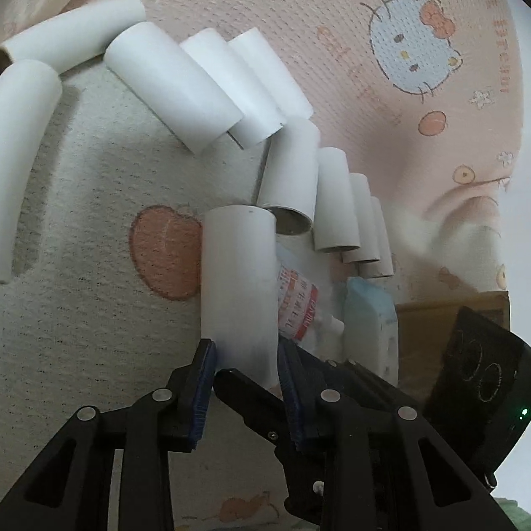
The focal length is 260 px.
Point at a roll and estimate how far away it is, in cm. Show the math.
Location: (238, 293)
Endpoints: (239, 205), (239, 369)
Span in the image = 369 - 205 = 164 px
Physical span ≈ 8.1 cm
Depth = focal length × physical span / span in the image = 260 × 8.1 / 164 = 12.8 cm
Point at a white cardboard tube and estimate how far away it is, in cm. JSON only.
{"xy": [166, 90], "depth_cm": 11.2}
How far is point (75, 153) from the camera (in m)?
0.102
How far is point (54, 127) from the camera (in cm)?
9.2
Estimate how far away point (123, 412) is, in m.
0.070
